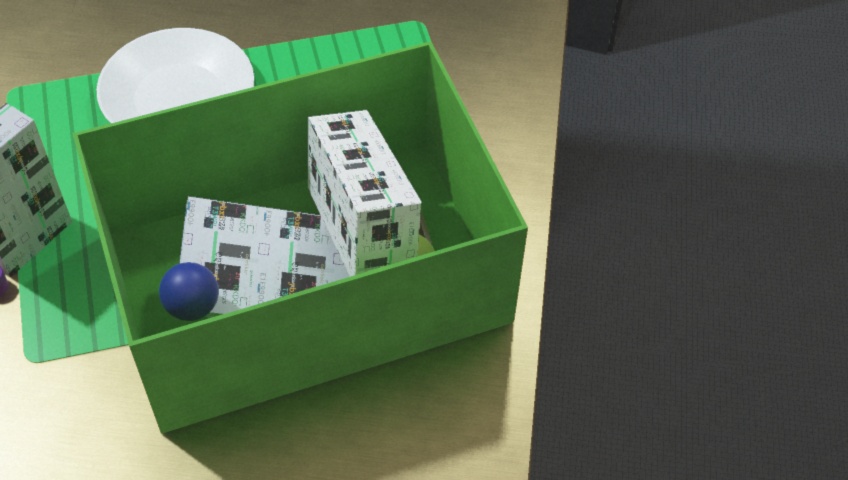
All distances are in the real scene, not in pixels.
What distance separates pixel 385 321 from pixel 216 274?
0.179 m

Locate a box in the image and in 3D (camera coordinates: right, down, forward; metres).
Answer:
(361, 192), at (-0.060, -0.045, 1.140)

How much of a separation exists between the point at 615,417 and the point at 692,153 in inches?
24.73

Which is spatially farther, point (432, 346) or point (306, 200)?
point (306, 200)

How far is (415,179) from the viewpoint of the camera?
4.493 ft

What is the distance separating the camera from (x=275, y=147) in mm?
1303

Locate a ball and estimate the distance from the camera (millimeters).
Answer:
(189, 291), 1125 millimeters

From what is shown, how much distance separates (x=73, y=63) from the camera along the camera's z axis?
147.4cm

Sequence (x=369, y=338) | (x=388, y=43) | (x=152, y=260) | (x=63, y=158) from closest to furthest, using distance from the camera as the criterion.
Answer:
1. (x=369, y=338)
2. (x=152, y=260)
3. (x=63, y=158)
4. (x=388, y=43)

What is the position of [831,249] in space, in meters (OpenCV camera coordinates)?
(0.774, 0.018, 2.268)

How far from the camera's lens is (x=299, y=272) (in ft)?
4.011

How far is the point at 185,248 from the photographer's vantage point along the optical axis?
119.7 cm

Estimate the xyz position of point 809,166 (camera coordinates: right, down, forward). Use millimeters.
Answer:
(770, -147, 2386)

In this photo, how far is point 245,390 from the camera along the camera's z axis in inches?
46.22

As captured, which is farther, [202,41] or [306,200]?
[202,41]

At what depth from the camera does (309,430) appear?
118.8 centimetres

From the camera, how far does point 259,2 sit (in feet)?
5.057

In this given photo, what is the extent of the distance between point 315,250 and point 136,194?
0.211 metres

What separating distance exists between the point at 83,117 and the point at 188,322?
0.327 metres
